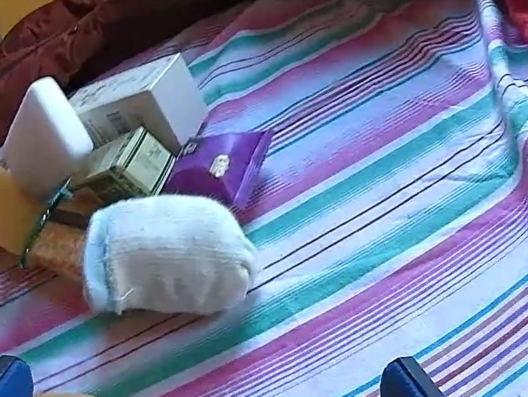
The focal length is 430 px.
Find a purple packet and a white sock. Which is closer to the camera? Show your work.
Purple packet: at (216, 167), depth ≈ 22.5 cm
White sock: at (167, 251), depth ≈ 18.0 cm
Comparison: 18.0 < 22.5
Closer: white sock
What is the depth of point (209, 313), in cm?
19.2
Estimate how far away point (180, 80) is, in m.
0.264
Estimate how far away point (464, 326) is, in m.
0.148
